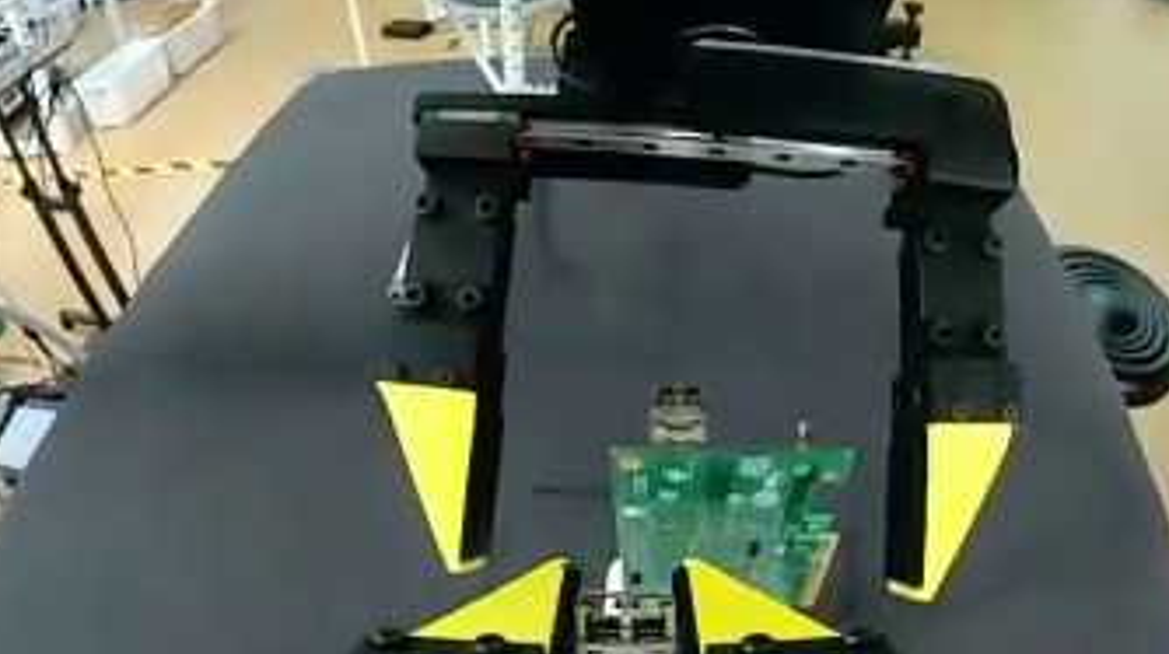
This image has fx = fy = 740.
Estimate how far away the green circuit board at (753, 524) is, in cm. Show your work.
Physical span: about 6.4 cm
Edge pixels: (616, 521), (829, 526)
Apparent span = sqrt((829 - 616)^2 + (526 - 521)^2) = 213 px
Depth = focal length * physical span / apparent span = 740 * 6.4 / 213 = 22.2 cm
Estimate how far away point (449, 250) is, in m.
0.149
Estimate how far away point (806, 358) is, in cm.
41.1
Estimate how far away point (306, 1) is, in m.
3.184
